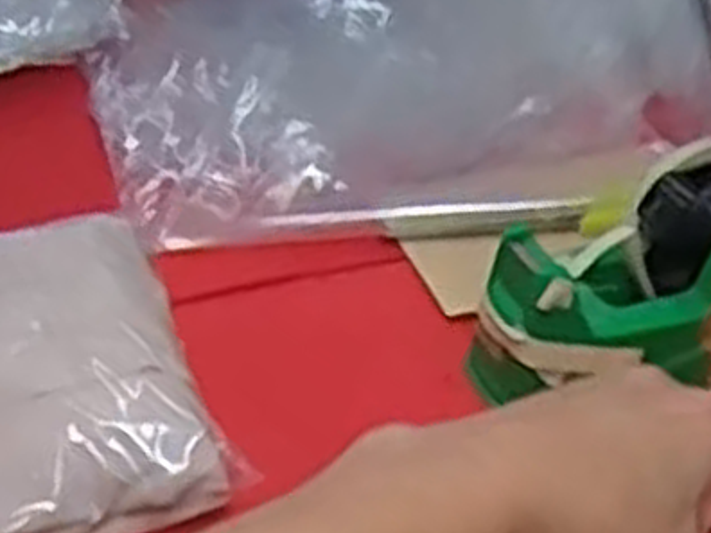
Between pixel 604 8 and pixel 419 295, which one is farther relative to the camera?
pixel 604 8

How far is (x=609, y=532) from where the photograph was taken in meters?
0.402

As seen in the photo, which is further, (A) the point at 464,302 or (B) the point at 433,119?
(B) the point at 433,119

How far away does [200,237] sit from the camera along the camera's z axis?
72.2 centimetres

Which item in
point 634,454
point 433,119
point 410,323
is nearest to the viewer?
point 634,454

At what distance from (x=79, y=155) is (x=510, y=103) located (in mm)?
241

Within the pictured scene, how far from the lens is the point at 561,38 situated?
84.7 centimetres

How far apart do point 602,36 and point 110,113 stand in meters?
0.288

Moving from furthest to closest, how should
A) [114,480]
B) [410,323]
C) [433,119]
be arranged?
[433,119], [410,323], [114,480]

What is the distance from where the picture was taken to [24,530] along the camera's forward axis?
53.3cm

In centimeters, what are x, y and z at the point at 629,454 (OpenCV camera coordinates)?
(7.5, 5.2, 40.5)

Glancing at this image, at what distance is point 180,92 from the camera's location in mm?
793

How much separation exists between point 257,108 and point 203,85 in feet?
0.110

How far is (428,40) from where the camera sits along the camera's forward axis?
33.91 inches

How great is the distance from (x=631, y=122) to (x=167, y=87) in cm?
25.1

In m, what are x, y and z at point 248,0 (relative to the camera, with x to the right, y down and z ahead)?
(-0.067, -0.166, 0.887)

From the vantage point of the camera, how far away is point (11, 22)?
81.8 centimetres

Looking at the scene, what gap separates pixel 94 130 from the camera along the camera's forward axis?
2.545 feet

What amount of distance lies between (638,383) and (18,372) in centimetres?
26.3

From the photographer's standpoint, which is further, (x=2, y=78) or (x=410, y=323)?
(x=2, y=78)

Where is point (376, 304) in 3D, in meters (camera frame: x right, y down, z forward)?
(0.009, 0.018, 0.671)

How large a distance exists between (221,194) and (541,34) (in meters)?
0.229

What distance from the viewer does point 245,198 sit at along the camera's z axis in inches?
29.46
